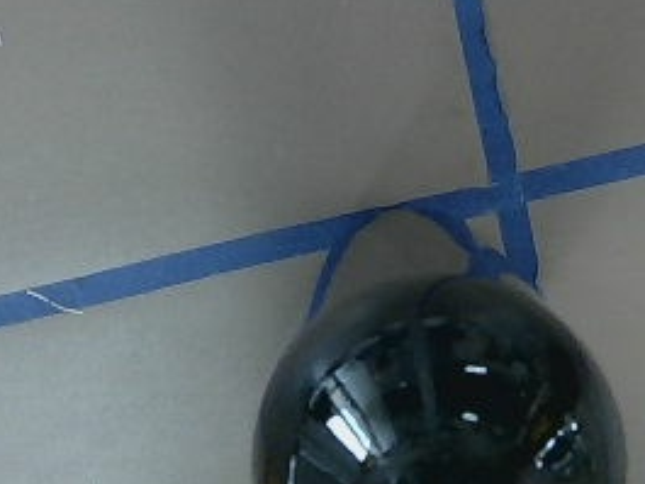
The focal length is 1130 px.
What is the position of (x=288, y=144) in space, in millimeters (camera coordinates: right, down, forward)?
(-11, -31, 360)

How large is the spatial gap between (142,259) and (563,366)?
0.194 m

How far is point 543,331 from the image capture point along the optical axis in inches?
8.13

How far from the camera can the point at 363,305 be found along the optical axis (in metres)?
0.214

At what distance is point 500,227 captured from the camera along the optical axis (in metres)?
0.363

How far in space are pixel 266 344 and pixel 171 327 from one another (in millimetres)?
31

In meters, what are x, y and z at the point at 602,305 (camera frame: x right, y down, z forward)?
(0.092, 0.021, 0.366)

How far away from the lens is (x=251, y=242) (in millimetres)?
365

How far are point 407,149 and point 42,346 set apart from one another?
0.135 m

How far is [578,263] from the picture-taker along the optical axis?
1.194 ft

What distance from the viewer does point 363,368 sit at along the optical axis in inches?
7.95

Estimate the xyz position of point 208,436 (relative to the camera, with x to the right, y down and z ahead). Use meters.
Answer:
(-0.038, 0.064, 0.376)

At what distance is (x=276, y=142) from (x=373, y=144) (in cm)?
3.1

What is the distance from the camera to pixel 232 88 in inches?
14.11

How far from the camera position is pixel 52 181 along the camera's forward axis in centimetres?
36.4

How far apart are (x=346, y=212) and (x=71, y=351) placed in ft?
0.330

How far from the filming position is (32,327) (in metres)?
0.372

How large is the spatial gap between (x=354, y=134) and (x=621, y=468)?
0.170 m
